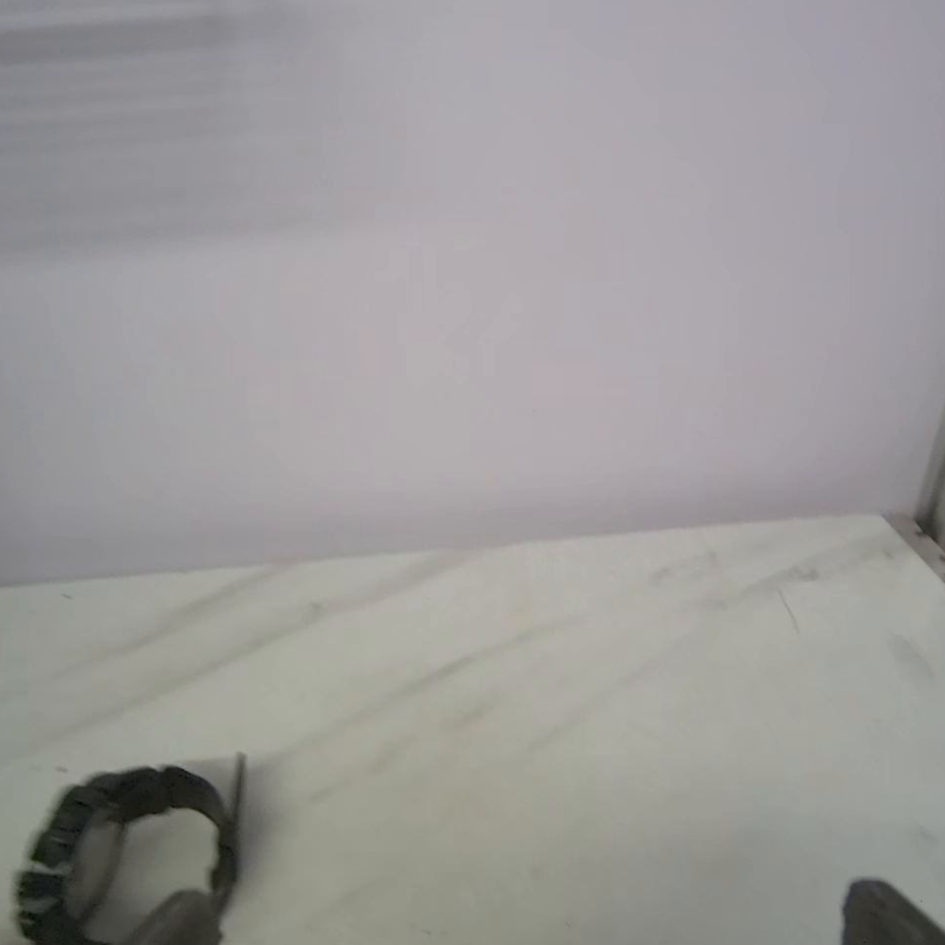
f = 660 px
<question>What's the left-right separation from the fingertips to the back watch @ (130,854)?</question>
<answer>Left by 0.173 m.</answer>
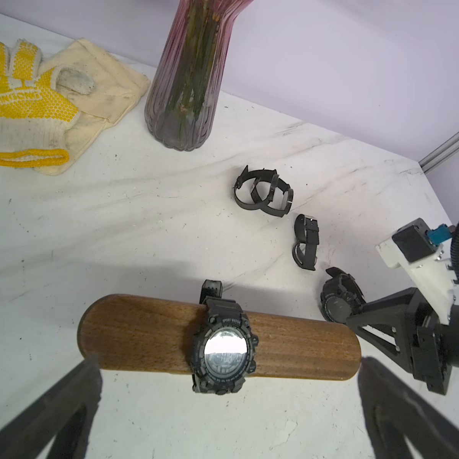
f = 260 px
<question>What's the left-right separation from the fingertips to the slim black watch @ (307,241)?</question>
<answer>Right by 0.112 m.</answer>
